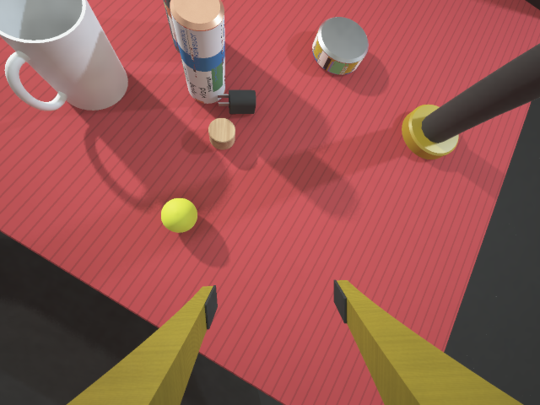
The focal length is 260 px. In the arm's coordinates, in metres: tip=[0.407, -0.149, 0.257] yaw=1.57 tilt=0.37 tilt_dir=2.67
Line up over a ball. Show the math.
Ball: at (179, 215)
Where the gripper would land: (245, 271)
Gap right in the picture: about -0.079 m
Gap up in the picture: about 0.070 m
Picture right, in the arm's axes = (cos(yaw), sin(yaw)) = (cos(1.57), sin(1.57)) = (0.001, 1.000)
Picture up, in the arm's axes = (-sin(yaw), cos(yaw)) = (-1.000, 0.001)
Move = gap right * picture right + gap up * picture up = -0.079 * (0.001, 1.000) + 0.070 * (-1.000, 0.001) = (-0.070, -0.079) m
Goal = tip + move = (0.407, -0.149) + (-0.070, -0.079) = (0.337, -0.228) m
Length of the move = sqrt((-0.070)^2 + (-0.079)^2) = 0.106 m
Already lined up (within 0.02 m)? 0.106 >= 0.02, so no
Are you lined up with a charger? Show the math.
Charger: at (240, 101)
Where the gripper would land: (245, 271)
Gap right in the picture: about -0.004 m
Gap up in the picture: about 0.227 m
Picture right, in the arm's axes = (cos(yaw), sin(yaw)) = (cos(1.57), sin(1.57)) = (0.001, 1.000)
Picture up, in the arm's axes = (-sin(yaw), cos(yaw)) = (-1.000, 0.001)
Move = gap right * picture right + gap up * picture up = -0.004 * (0.001, 1.000) + 0.227 * (-1.000, 0.001) = (-0.227, -0.004) m
Goal = tip + move = (0.407, -0.149) + (-0.227, -0.004) = (0.180, -0.153) m
Length of the move = sqrt((-0.227)^2 + (-0.004)^2) = 0.227 m
Lined up (within 0.02 m)? 0.227 >= 0.02, so no
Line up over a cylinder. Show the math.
Cylinder: at (222, 133)
Where the gripper would land: (245, 271)
Gap right in the picture: about -0.029 m
Gap up in the picture: about 0.183 m
Picture right, in the arm's axes = (cos(yaw), sin(yaw)) = (cos(1.57), sin(1.57)) = (0.001, 1.000)
Picture up, in the arm's axes = (-sin(yaw), cos(yaw)) = (-1.000, 0.001)
Move = gap right * picture right + gap up * picture up = -0.029 * (0.001, 1.000) + 0.183 * (-1.000, 0.001) = (-0.183, -0.029) m
Goal = tip + move = (0.407, -0.149) + (-0.183, -0.029) = (0.224, -0.178) m
Length of the move = sqrt((-0.183)^2 + (-0.029)^2) = 0.185 m
Already lined up (within 0.02 m)? 0.185 >= 0.02, so no
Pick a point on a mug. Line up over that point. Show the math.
Mug: at (64, 56)
Where the gripper would land: (245, 271)
Gap right in the picture: about -0.185 m
Gap up in the picture: about 0.228 m
Picture right, in the arm's axes = (cos(yaw), sin(yaw)) = (cos(1.57), sin(1.57)) = (0.001, 1.000)
Picture up, in the arm's axes = (-sin(yaw), cos(yaw)) = (-1.000, 0.001)
Move = gap right * picture right + gap up * picture up = -0.185 * (0.001, 1.000) + 0.228 * (-1.000, 0.001) = (-0.228, -0.185) m
Goal = tip + move = (0.407, -0.149) + (-0.228, -0.185) = (0.179, -0.334) m
Length of the move = sqrt((-0.228)^2 + (-0.185)^2) = 0.294 m
Already lined up (within 0.02 m)? 0.294 >= 0.02, so no
